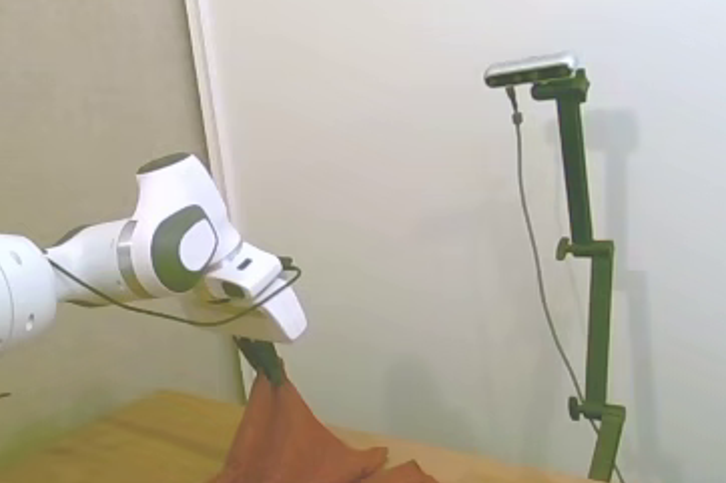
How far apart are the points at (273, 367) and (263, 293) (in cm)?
15.5
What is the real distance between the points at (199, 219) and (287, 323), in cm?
16.9
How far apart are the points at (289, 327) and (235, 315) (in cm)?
8.8
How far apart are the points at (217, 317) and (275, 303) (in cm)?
12.8
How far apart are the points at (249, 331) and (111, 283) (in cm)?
20.5
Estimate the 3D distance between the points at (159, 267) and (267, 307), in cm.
15.3
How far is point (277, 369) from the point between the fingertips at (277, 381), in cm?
2.6
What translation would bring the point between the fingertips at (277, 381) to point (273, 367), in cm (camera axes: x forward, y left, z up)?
-2.6, 0.5, 2.1
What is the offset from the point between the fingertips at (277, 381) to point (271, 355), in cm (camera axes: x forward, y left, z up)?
-3.5, 0.8, 3.8
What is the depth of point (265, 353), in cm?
103.8
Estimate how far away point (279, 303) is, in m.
0.940
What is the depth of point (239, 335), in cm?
104.5
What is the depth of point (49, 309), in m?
0.689
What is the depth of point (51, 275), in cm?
69.1
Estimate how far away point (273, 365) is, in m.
1.058
